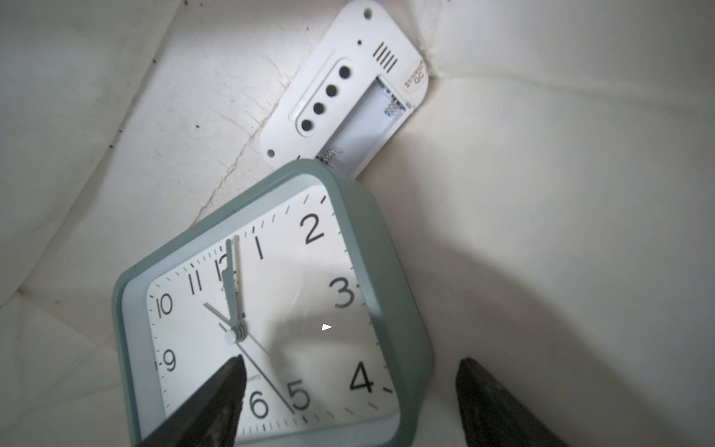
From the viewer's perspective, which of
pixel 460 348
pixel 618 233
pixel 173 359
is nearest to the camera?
pixel 618 233

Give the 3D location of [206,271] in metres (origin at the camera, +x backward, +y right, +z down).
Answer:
(-0.121, -0.069, 0.021)

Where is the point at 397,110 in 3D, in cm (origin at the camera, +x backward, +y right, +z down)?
(-10.7, 2.1, -4.5)

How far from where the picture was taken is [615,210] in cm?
8.4

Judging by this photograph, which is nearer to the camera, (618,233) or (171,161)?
(618,233)

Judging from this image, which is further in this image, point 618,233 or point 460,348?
point 460,348

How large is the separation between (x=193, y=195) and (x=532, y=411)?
18.1 centimetres

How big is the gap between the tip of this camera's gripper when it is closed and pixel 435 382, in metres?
0.04

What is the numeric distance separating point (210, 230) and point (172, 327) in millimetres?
57

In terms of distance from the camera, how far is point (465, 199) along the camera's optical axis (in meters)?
0.10

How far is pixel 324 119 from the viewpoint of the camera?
109mm

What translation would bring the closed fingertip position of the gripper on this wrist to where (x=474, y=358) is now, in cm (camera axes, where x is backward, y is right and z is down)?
(-0.6, 5.0, 0.0)

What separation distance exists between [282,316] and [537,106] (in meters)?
0.12

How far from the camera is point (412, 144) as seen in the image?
0.12 meters

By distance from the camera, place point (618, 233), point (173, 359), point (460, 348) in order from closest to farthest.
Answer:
point (618, 233) < point (460, 348) < point (173, 359)

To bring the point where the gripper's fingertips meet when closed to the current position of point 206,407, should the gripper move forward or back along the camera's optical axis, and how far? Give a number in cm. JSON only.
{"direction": "back", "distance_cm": 2.5}

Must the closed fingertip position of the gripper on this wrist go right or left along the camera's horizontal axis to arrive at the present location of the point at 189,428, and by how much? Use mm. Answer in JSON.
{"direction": "left", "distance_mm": 41}

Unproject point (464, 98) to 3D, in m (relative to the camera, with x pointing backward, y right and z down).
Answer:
(-0.106, 0.049, -0.050)

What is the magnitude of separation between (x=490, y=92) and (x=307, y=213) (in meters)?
0.09

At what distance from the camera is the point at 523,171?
0.10 meters

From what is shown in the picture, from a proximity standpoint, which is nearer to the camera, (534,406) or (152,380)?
(534,406)

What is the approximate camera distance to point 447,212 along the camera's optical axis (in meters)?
0.11

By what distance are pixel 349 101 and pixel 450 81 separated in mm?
45

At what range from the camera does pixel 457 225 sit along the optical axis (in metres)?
0.11

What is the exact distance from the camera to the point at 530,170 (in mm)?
95

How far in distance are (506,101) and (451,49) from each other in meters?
0.03

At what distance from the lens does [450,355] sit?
0.11 meters
